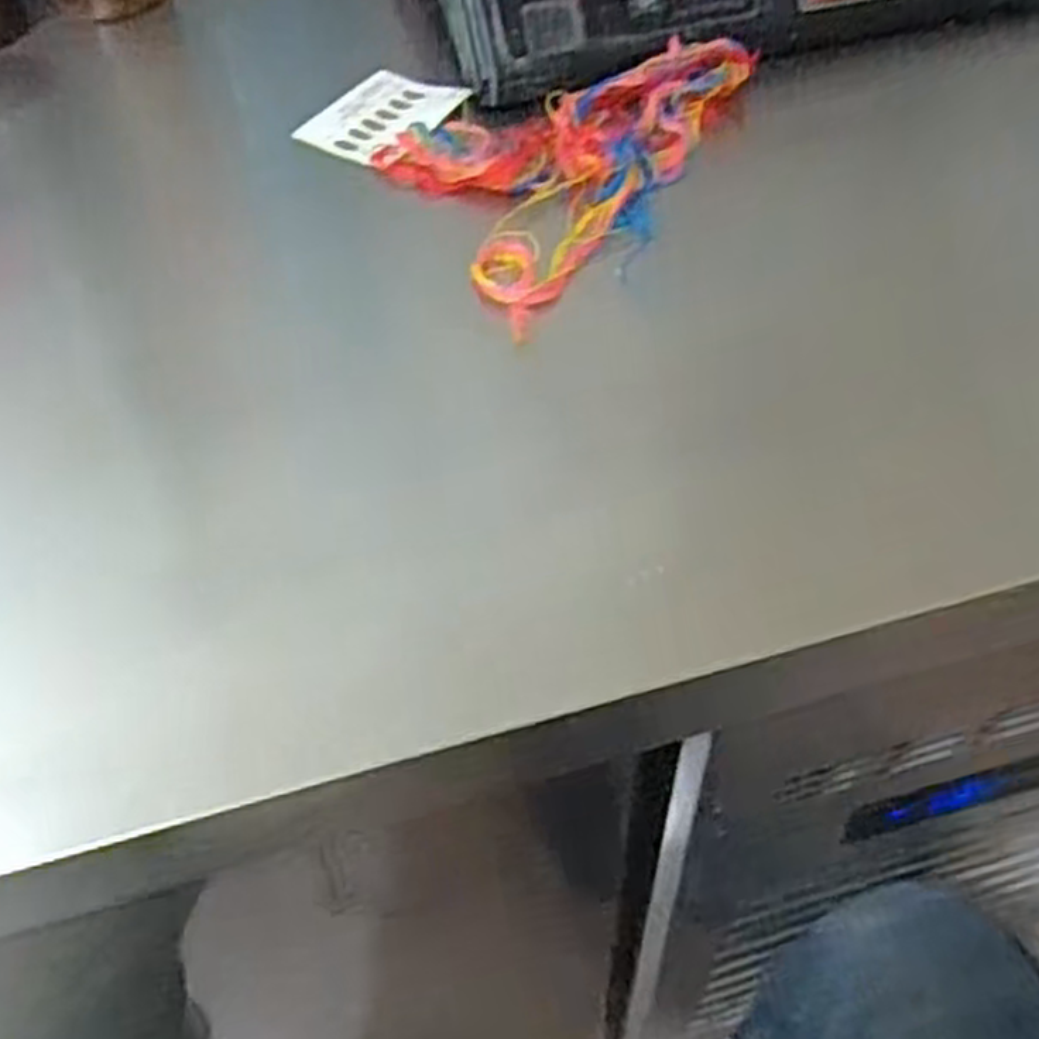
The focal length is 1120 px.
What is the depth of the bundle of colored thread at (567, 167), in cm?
52.8
